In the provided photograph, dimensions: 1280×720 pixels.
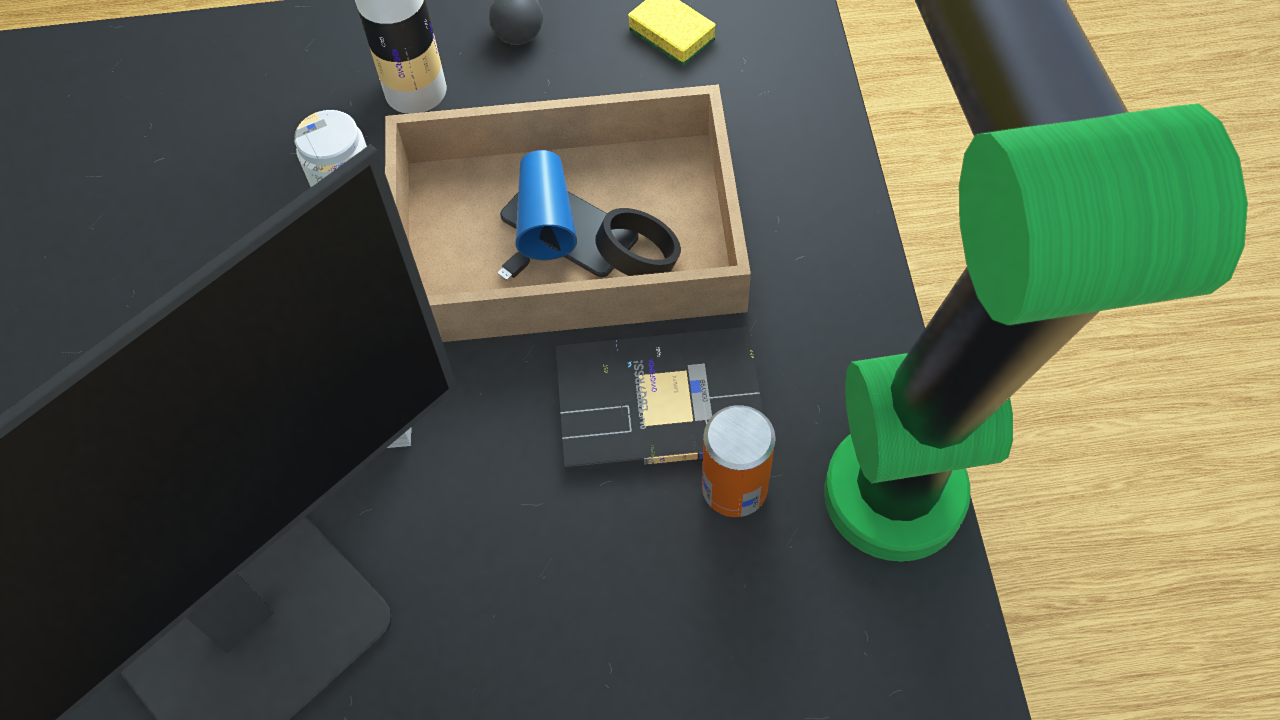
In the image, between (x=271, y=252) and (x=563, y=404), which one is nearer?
(x=271, y=252)

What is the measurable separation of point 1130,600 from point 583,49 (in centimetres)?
113.8

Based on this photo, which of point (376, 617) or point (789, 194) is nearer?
point (376, 617)

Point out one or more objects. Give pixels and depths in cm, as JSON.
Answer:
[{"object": "sponge", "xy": [672, 28], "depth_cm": 150.2}, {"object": "ball", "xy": [516, 20], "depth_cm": 148.2}]

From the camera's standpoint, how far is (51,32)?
1.57 m

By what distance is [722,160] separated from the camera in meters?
1.34

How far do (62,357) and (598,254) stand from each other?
59.4 centimetres

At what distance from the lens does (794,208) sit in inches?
55.03

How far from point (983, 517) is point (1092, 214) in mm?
1357

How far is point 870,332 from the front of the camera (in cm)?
131.4

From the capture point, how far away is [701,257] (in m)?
1.36

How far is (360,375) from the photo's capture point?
1.00 metres

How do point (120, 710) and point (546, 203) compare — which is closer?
point (120, 710)

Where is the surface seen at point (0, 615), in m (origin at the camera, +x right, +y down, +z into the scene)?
(-0.445, 0.178, 0.851)

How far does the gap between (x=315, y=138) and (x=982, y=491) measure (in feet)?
3.83

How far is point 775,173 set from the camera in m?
1.42

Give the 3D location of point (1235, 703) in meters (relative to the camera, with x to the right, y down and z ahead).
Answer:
(0.852, 0.492, 1.750)

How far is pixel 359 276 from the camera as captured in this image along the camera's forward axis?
0.91m
